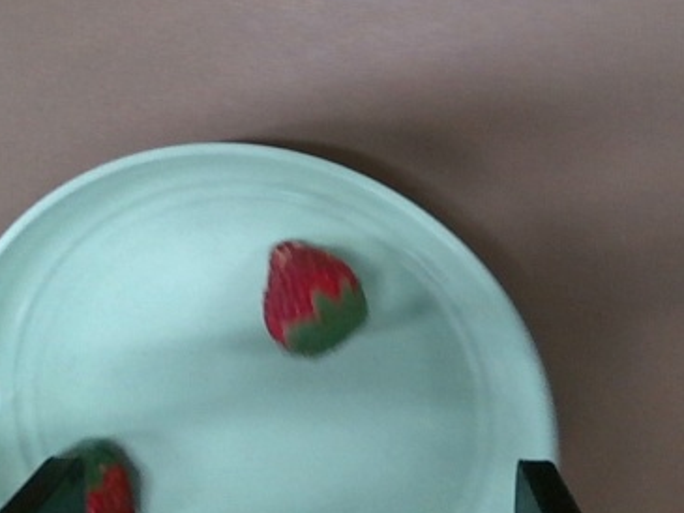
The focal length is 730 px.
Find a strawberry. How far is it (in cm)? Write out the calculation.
Position in the image: (315, 306)
Opposite edges: (264, 292), (366, 308)
Span in the image = √((366 - 264)² + (308 - 292)²) = 103 px
Real span ≈ 3.1 cm
Depth = focal length · real span / span in the image = 730 · 3.1 / 103 = 22.0 cm
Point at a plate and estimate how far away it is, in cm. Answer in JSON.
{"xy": [328, 497], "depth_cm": 24.8}
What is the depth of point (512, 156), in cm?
22.2
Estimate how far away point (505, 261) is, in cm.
22.9
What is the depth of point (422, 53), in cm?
21.9
